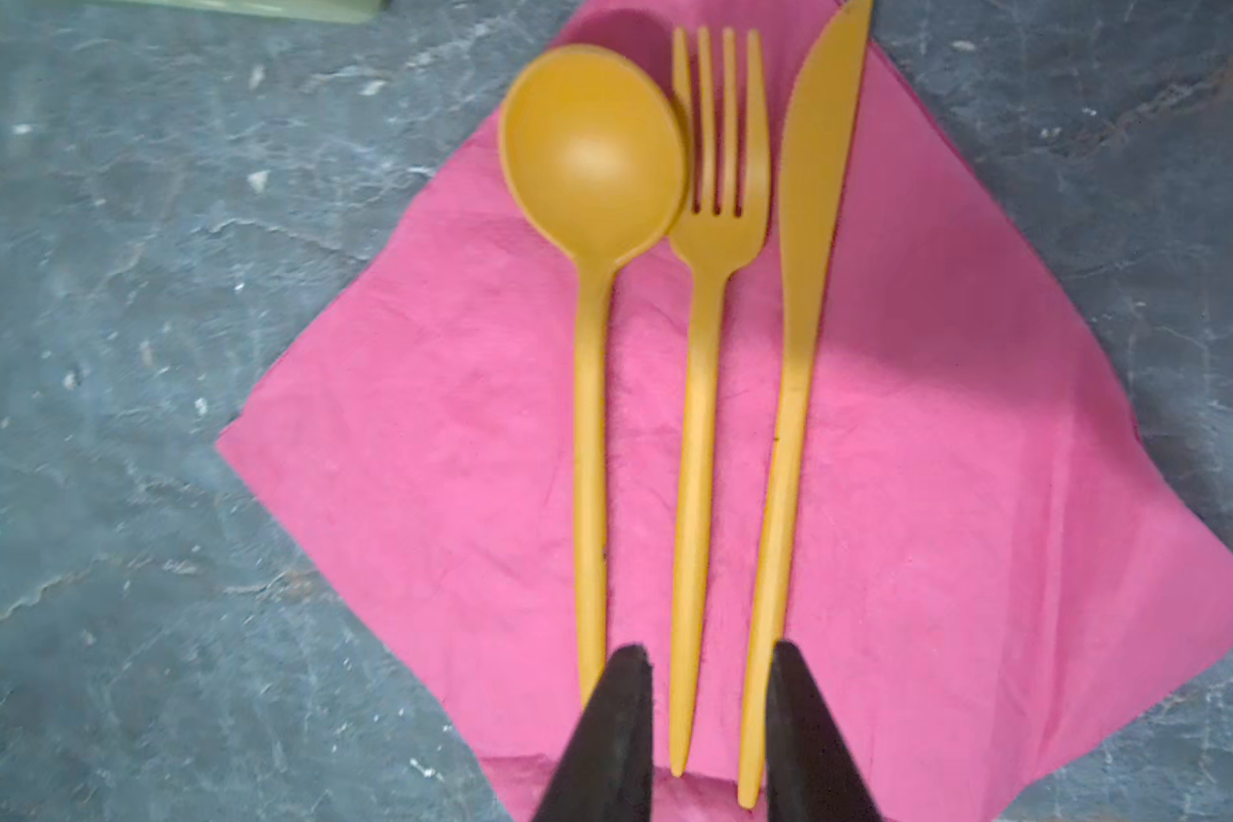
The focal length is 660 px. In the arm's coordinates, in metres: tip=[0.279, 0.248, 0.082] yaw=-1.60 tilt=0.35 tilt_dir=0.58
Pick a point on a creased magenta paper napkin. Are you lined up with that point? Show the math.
Creased magenta paper napkin: at (1014, 593)
Where the gripper would land: (759, 487)
Gap right in the picture ≈ 0.061 m
Gap up in the picture ≈ -0.019 m
Picture right, in the arm's axes = (cos(yaw), sin(yaw)) = (cos(-1.60), sin(-1.60)) = (-0.029, -1.000)
Picture up, in the arm's axes = (-sin(yaw), cos(yaw)) = (1.000, -0.029)
Move = gap right * picture right + gap up * picture up = 0.061 * (-0.029, -1.000) + (-0.019) * (1.000, -0.029) = (-0.021, -0.060) m
New position = tip + move = (0.279, 0.248) + (-0.021, -0.060) = (0.258, 0.188) m
Length of the move = sqrt((-0.021)^2 + (-0.060)^2) = 0.064 m
Lined up (within 0.02 m)? 0.064 >= 0.02, so no
